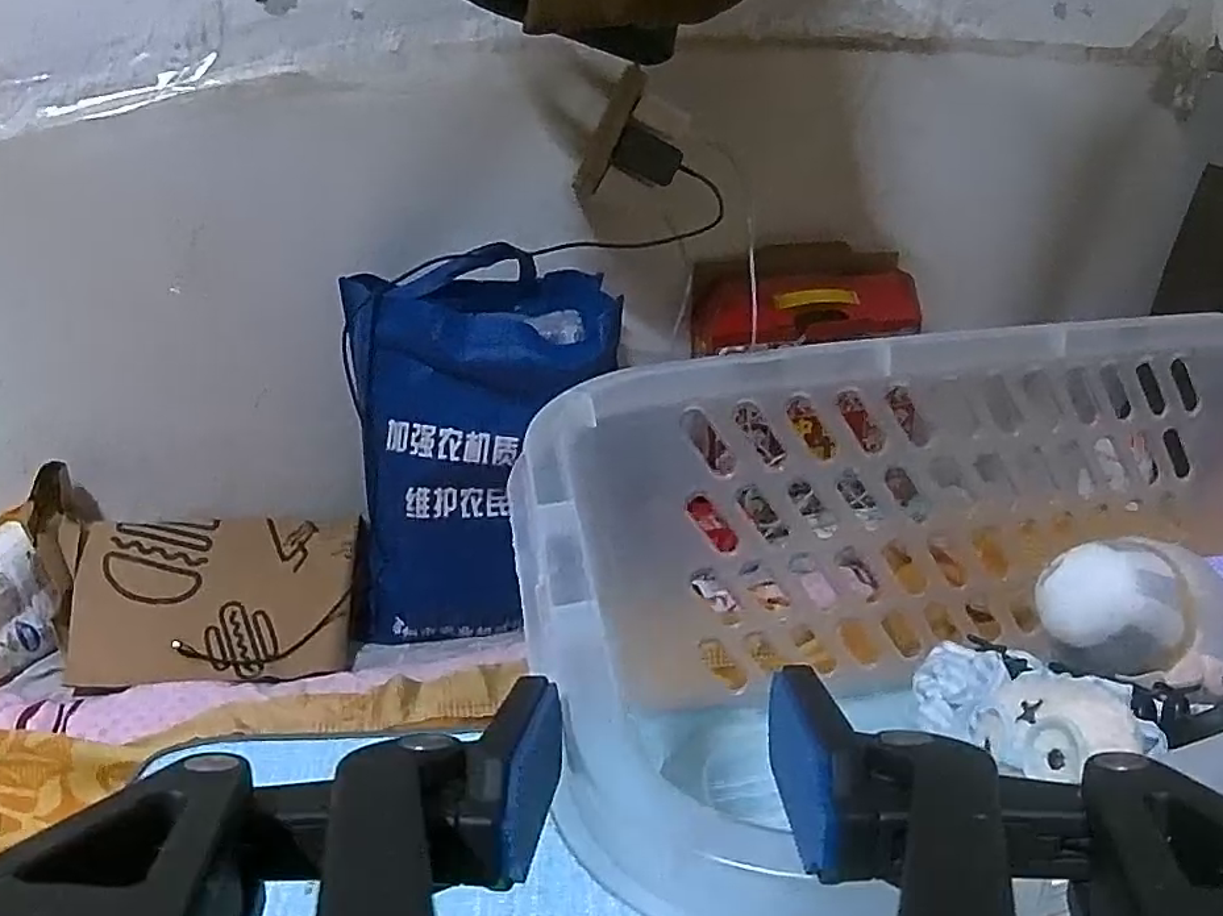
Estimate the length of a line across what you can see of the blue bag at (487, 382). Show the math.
True size ≈ 36.9 cm
Opposite edges: (476, 249), (508, 629)
Size in pixels = √((508 - 476)² + (629 - 249)²) = 381 px
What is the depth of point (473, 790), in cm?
9.9
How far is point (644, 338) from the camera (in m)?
1.04
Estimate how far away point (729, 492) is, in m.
0.27
